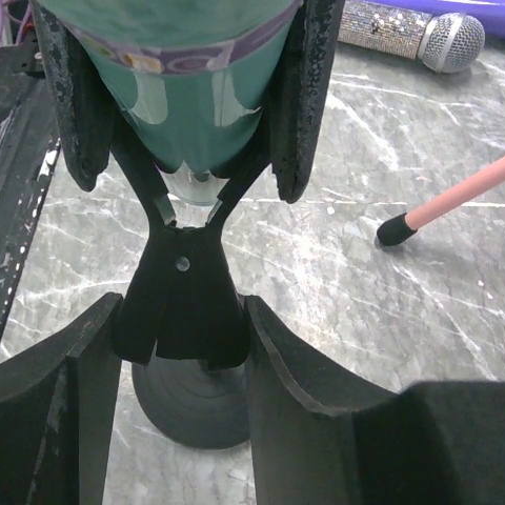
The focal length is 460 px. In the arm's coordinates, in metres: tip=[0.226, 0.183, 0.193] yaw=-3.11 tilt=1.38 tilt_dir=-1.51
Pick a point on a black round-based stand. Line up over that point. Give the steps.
Black round-based stand: pixel (193, 399)
Where the gripper would land: (182, 307)
Gap right in the image ≈ -0.023 m, after correcting for the viewing angle (in raw pixels, the point is right of the landing spot)
Gap up in the image ≈ 0.006 m, after correcting for the viewing angle (in raw pixels, the point is below the landing spot)
Image right, in the arm's axes = (cos(yaw), sin(yaw)) = (cos(-3.11), sin(-3.11)) = (-1.000, -0.032)
Image up, in the arm's axes = (-sin(yaw), cos(yaw)) = (0.032, -1.000)
Move = gap right × image right + gap up × image up = -0.023 × (-1.000, -0.032) + 0.006 × (0.032, -1.000) = (0.023, -0.005) m
Target = tip + move = (0.226, 0.183) + (0.023, -0.005) = (0.249, 0.178) m
Distance to move = √(0.023² + (-0.005)²) = 0.024 m
Lined up already (within 0.02 m)? 0.024 ≥ 0.02, so no
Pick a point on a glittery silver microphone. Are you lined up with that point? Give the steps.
Glittery silver microphone: pixel (441, 41)
Where the gripper would land: (182, 307)
Gap right in the image ≈ 0.199 m
Gap up in the image ≈ 0.298 m
Image right, in the arm's axes = (cos(yaw), sin(yaw)) = (cos(-3.11), sin(-3.11)) = (-1.000, -0.032)
Image up, in the arm's axes = (-sin(yaw), cos(yaw)) = (0.032, -1.000)
Move = gap right × image right + gap up × image up = 0.199 × (-1.000, -0.032) + 0.298 × (0.032, -1.000) = (-0.189, -0.304) m
Target = tip + move = (0.226, 0.183) + (-0.189, -0.304) = (0.037, -0.121) m
Distance to move = √((-0.189)² + (-0.304)²) = 0.358 m
Lined up (within 0.02 m)? 0.358 ≥ 0.02, so no
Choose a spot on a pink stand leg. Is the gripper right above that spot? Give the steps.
Pink stand leg: pixel (397, 226)
Where the gripper would land: (182, 307)
Gap right in the image ≈ 0.131 m
Gap up in the image ≈ 0.124 m
Image right, in the arm's axes = (cos(yaw), sin(yaw)) = (cos(-3.11), sin(-3.11)) = (-1.000, -0.032)
Image up, in the arm's axes = (-sin(yaw), cos(yaw)) = (0.032, -1.000)
Move = gap right × image right + gap up × image up = 0.131 × (-1.000, -0.032) + 0.124 × (0.032, -1.000) = (-0.127, -0.128) m
Target = tip + move = (0.226, 0.183) + (-0.127, -0.128) = (0.099, 0.055) m
Distance to move = √((-0.127)² + (-0.128)²) = 0.180 m
Lined up (within 0.02 m)? 0.180 ≥ 0.02, so no
